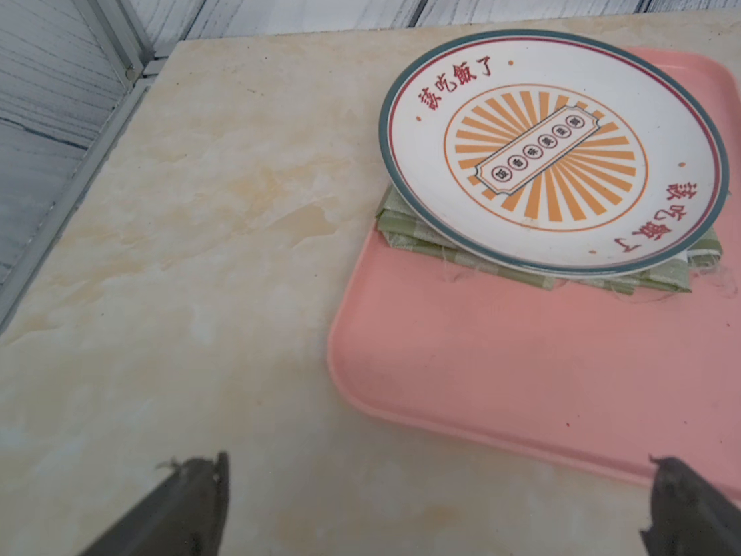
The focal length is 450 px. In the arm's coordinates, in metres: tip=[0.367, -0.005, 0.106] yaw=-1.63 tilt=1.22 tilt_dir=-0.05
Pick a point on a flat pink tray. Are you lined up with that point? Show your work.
Flat pink tray: pixel (560, 381)
Going straight down, the gripper lands at: (426, 551)
Error right in the image: about 0.062 m
Error up in the image: about 0.059 m
Image right, in the arm's axes = (cos(yaw), sin(yaw)) = (cos(-1.63), sin(-1.63)) = (-0.059, -0.998)
Image up, in the arm's axes = (-sin(yaw), cos(yaw)) = (0.998, -0.059)
Move = error right * image right + error up * image up = 0.062 * (-0.059, -0.998) + 0.059 * (0.998, -0.059) = (0.055, -0.065) m
New position = tip + move = (0.367, -0.005) + (0.055, -0.065) = (0.422, -0.070) m
Distance to move = sqrt(0.055^2 + (-0.065)^2) = 0.085 m
Lined up (within 0.02 m)? 0.085 >= 0.02, so no
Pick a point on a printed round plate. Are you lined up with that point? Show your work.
Printed round plate: pixel (552, 154)
Going straight down, the gripper lands at: (426, 551)
Error right in the image: about 0.080 m
Error up in the image: about 0.181 m
Image right, in the arm's axes = (cos(yaw), sin(yaw)) = (cos(-1.63), sin(-1.63)) = (-0.059, -0.998)
Image up, in the arm's axes = (-sin(yaw), cos(yaw)) = (0.998, -0.059)
Move = error right * image right + error up * image up = 0.080 * (-0.059, -0.998) + 0.181 * (0.998, -0.059) = (0.176, -0.091) m
New position = tip + move = (0.367, -0.005) + (0.176, -0.091) = (0.543, -0.096) m
Distance to move = sqrt(0.176^2 + (-0.091)^2) = 0.198 m
Lined up (within 0.02 m)? 0.198 >= 0.02, so no
